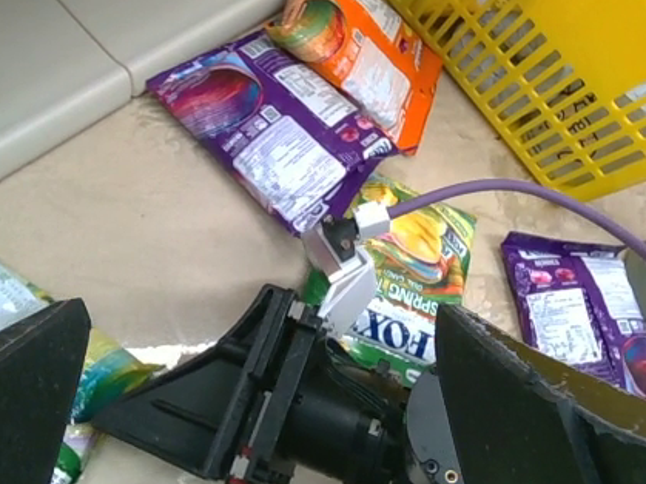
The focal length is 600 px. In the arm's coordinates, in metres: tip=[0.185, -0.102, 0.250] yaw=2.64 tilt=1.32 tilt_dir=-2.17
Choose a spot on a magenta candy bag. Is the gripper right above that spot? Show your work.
Magenta candy bag: at (575, 299)
Where the gripper would land: (132, 424)
Error right in the picture: about 0.347 m
Error up in the picture: about 0.113 m
Picture right, in the arm's axes = (cos(yaw), sin(yaw)) = (cos(2.64), sin(2.64)) = (-0.877, 0.481)
Picture up, in the arm's axes = (-sin(yaw), cos(yaw)) = (-0.481, -0.877)
Move = error right * picture right + error up * picture up = 0.347 * (-0.877, 0.481) + 0.113 * (-0.481, -0.877) = (-0.359, 0.068) m
Goal = tip + move = (0.185, -0.102) + (-0.359, 0.068) = (-0.174, -0.034) m
Length of the move = sqrt((-0.359)^2 + 0.068^2) = 0.365 m
Lined up (within 0.02 m)? 0.365 >= 0.02, so no
